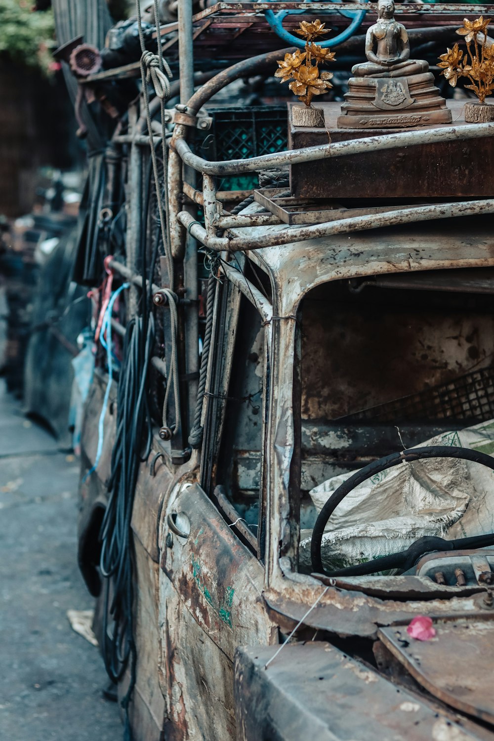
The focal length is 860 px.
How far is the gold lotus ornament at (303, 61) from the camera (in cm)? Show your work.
Opposite edges: (306, 21), (306, 107)
Physical size ≈ 22.8 cm
Size in pixels = 107 − 21 = 86 px
Distance = focal length × physical size / size in pixels = 860 × 22.8 / 86 = 228.0 cm
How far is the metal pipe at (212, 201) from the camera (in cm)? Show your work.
Opposite edges: (209, 175), (213, 236)
Physical size ≈ 16.6 cm
Size in pixels = √((213 − 209)² + (236 − 175)²) = 61 px
Distance = focal length × physical size / size in pixels = 860 × 16.6 / 61 = 234.0 cm
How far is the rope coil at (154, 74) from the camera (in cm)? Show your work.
Opposite edges: (150, 51), (163, 98)
Physical size ≈ 18.0 cm
Size in pixels = √((163 − 150)² + (98 − 51)²) = 49 px
Distance = focal length × physical size / size in pixels = 860 × 18.0 / 49 = 315.9 cm
